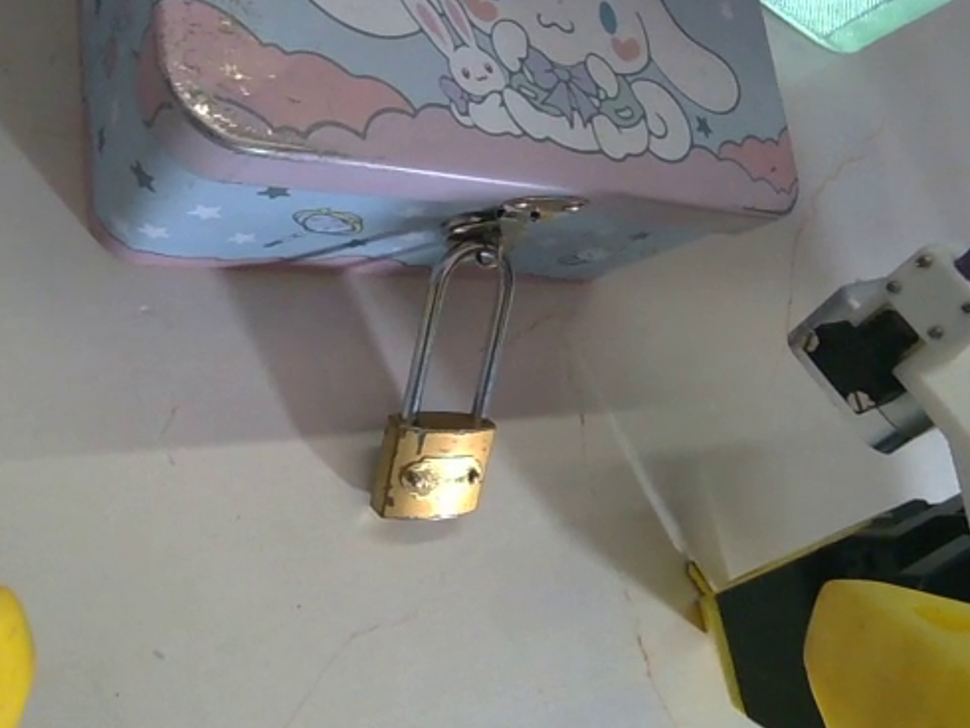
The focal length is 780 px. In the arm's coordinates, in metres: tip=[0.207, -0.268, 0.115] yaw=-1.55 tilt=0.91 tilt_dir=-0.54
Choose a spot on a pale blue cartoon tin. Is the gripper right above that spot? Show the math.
Pale blue cartoon tin: pixel (424, 40)
Going straight down, the gripper lands at: (165, 596)
Error right in the image: about 0.019 m
Error up in the image: about 0.105 m
Image right, in the arm's axes = (cos(yaw), sin(yaw)) = (cos(-1.55), sin(-1.55)) = (0.021, -1.000)
Image up, in the arm's axes = (-sin(yaw), cos(yaw)) = (1.000, 0.021)
Move = error right * image right + error up * image up = 0.019 * (0.021, -1.000) + 0.105 * (1.000, 0.021) = (0.105, -0.017) m
New position = tip + move = (0.207, -0.268) + (0.105, -0.017) = (0.312, -0.285) m
Distance to move = sqrt(0.105^2 + (-0.017)^2) = 0.106 m
Lined up (within 0.02 m)? 0.106 >= 0.02, so no
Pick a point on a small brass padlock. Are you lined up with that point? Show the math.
Small brass padlock: pixel (434, 465)
Going straight down, the gripper lands at: (165, 596)
Error right in the image: about 0.060 m
Error up in the image: about 0.031 m
Image right, in the arm's axes = (cos(yaw), sin(yaw)) = (cos(-1.55), sin(-1.55)) = (0.021, -1.000)
Image up, in the arm's axes = (-sin(yaw), cos(yaw)) = (1.000, 0.021)
Move = error right * image right + error up * image up = 0.060 * (0.021, -1.000) + 0.031 * (1.000, 0.021) = (0.032, -0.059) m
New position = tip + move = (0.207, -0.268) + (0.032, -0.059) = (0.239, -0.327) m
Distance to move = sqrt(0.032^2 + (-0.059)^2) = 0.067 m
Lined up (within 0.02 m)? 0.067 >= 0.02, so no
